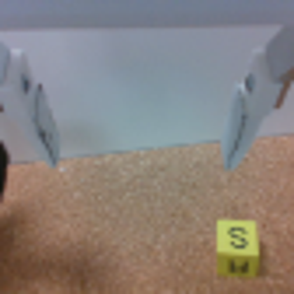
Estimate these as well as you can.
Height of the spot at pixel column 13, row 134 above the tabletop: 0.032 m.
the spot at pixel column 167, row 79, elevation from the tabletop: 0.063 m.
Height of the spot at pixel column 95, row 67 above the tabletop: 0.085 m.
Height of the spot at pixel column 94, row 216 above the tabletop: 0.000 m.
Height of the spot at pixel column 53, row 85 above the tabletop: 0.073 m.
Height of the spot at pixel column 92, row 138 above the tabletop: 0.016 m.
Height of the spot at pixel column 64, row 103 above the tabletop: 0.054 m.
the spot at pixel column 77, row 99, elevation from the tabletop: 0.057 m.
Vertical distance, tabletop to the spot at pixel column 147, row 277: 0.000 m.
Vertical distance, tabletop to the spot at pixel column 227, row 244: 0.033 m.
